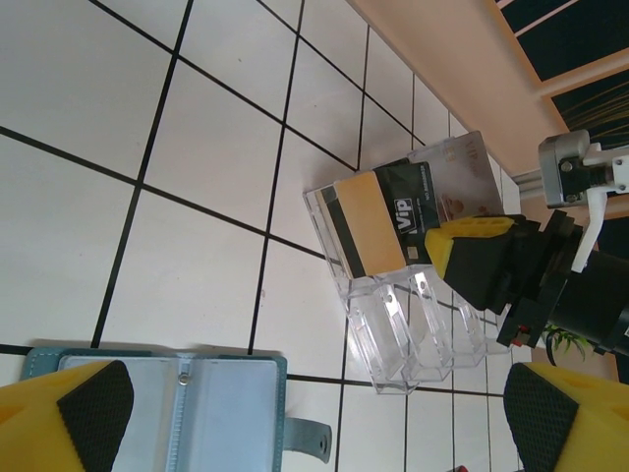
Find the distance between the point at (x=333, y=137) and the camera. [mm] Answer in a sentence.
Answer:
The point at (x=333, y=137) sits 374 millimetres from the camera.
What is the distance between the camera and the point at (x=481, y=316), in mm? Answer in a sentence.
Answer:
The distance between the lens and the point at (x=481, y=316) is 543 millimetres.
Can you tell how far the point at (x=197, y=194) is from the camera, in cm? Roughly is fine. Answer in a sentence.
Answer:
In this image, the depth of the point at (x=197, y=194) is roughly 26 centimetres.
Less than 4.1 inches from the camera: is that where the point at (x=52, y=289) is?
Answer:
no
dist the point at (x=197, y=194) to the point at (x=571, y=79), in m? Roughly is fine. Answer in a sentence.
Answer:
A string stretched from the point at (x=197, y=194) to the point at (x=571, y=79) would measure 0.58 metres.
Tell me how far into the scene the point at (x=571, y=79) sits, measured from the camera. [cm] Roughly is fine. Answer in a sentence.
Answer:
The camera sees the point at (x=571, y=79) at a depth of 56 centimetres.
